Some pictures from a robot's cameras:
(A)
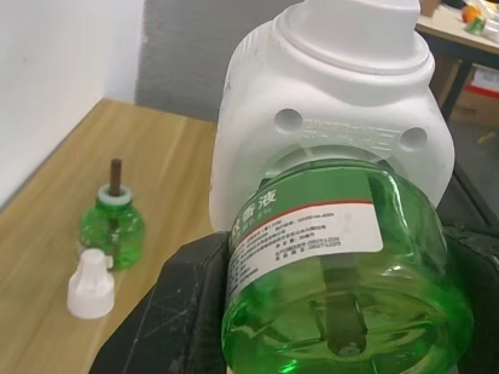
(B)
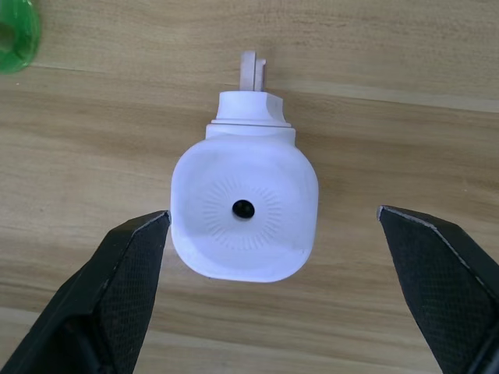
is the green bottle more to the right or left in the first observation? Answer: Right.
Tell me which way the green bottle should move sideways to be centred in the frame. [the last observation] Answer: Right.
